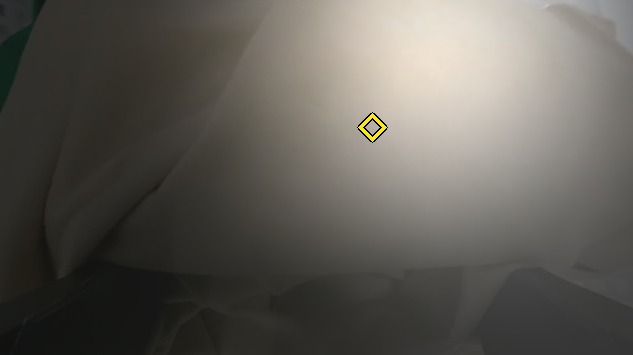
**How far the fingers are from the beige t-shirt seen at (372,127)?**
0.056 m.

